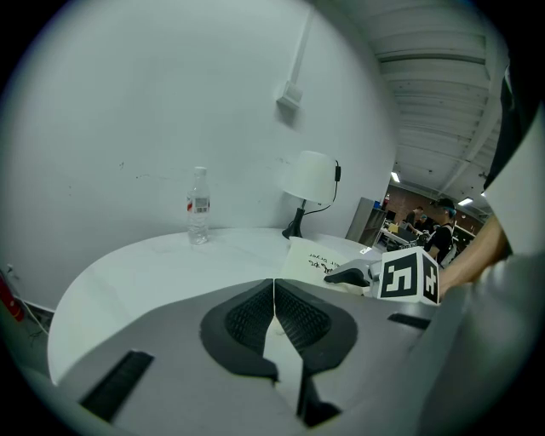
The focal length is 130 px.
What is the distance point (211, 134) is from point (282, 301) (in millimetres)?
475

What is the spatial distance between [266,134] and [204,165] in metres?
0.257

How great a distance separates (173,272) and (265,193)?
1.421 feet

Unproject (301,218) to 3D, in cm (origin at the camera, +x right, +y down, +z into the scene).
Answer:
(12.5, 0.4, 56.0)

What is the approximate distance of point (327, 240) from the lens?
2.115 ft

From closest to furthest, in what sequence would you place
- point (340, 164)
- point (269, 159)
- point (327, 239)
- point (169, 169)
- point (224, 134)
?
1. point (169, 169)
2. point (224, 134)
3. point (269, 159)
4. point (327, 239)
5. point (340, 164)

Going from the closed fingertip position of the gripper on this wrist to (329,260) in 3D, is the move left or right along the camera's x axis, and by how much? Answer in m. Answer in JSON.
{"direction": "right", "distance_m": 0.157}

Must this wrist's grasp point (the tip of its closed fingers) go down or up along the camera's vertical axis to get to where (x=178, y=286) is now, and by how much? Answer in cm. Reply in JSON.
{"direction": "down", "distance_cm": 9.4}

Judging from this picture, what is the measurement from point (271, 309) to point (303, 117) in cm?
67.5

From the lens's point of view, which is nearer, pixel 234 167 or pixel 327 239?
pixel 234 167

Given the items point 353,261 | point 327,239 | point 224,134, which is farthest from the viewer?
point 327,239

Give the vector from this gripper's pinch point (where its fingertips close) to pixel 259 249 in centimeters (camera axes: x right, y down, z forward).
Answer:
(-5.4, 5.8, 32.1)

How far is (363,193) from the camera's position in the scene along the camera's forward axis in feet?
3.528

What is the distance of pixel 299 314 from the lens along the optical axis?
0.070 meters

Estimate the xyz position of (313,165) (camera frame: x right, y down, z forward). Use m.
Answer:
(0.142, -0.181, 0.416)

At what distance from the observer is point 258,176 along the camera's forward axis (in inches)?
19.69

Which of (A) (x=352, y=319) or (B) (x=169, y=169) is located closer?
(A) (x=352, y=319)

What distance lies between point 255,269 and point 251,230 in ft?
0.778

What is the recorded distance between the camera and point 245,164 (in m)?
0.455

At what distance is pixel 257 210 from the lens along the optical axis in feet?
1.838

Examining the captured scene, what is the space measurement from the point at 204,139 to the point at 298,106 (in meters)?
0.380

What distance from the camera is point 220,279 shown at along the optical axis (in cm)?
27.4

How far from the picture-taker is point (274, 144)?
47.7cm

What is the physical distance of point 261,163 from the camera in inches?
19.06

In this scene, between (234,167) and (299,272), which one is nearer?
(299,272)

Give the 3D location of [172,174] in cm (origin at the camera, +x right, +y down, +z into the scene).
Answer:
(-32.2, -13.7, 34.0)

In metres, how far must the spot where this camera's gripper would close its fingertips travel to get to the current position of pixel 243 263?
0.266
